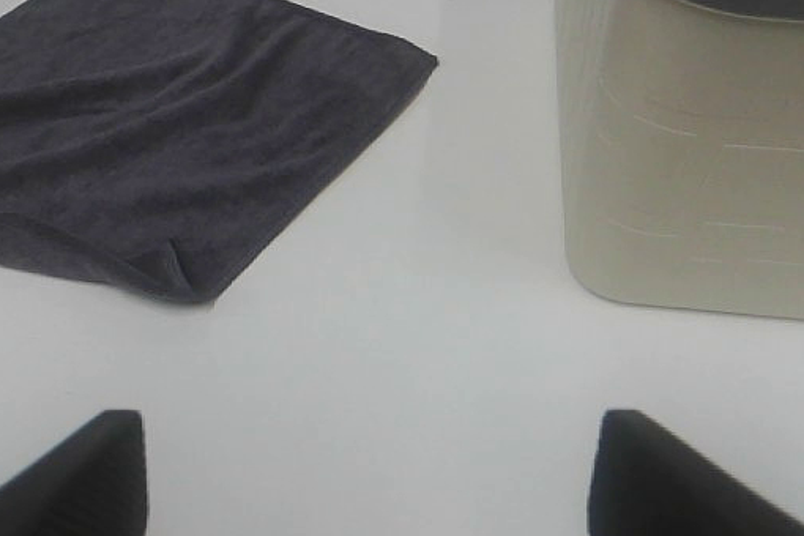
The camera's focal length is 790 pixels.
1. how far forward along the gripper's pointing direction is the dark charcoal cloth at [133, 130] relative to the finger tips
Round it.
0.41 metres
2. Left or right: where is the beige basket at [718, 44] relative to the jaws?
right
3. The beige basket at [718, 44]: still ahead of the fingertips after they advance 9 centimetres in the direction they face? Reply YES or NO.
YES
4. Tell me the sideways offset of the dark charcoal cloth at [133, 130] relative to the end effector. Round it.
left by 0.15 metres
